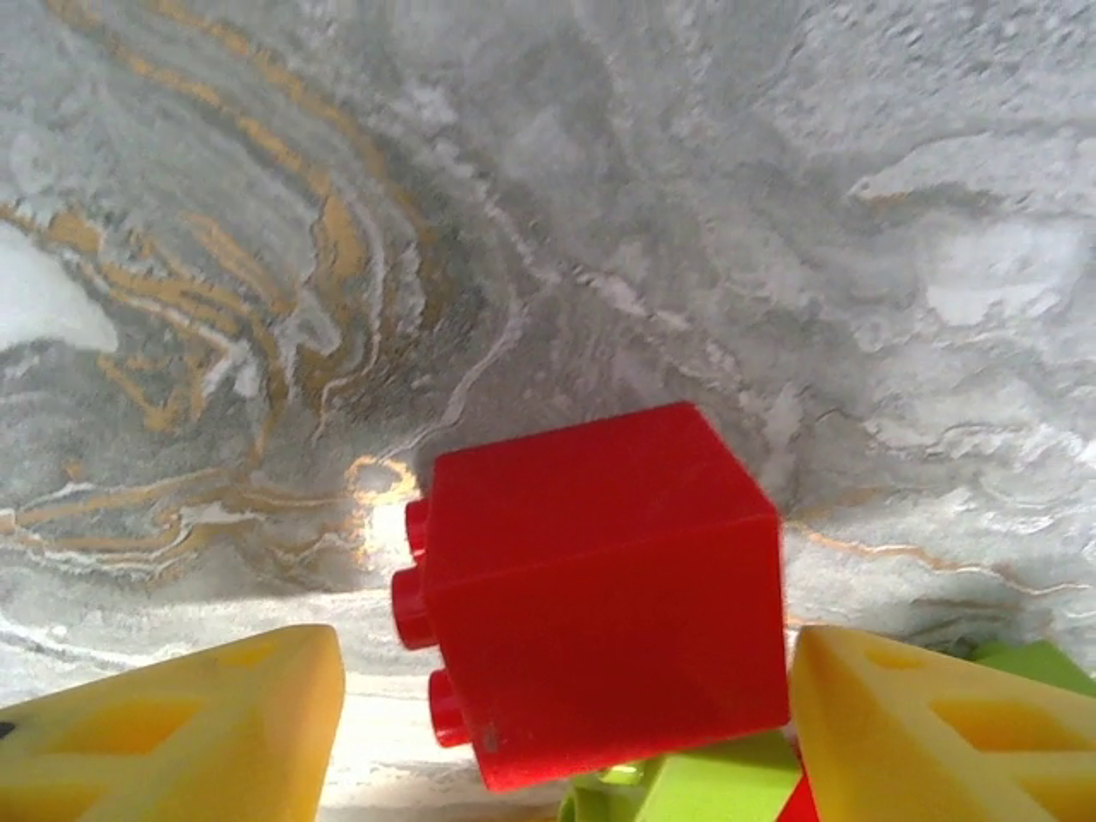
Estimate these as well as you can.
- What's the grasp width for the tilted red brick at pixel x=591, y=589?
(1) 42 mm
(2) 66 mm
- (1)
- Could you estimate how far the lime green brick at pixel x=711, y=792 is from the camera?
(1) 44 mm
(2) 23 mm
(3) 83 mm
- (3)
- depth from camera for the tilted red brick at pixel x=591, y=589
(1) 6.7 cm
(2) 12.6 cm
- (1)
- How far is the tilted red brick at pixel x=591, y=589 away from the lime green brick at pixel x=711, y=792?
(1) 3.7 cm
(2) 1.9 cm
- (1)
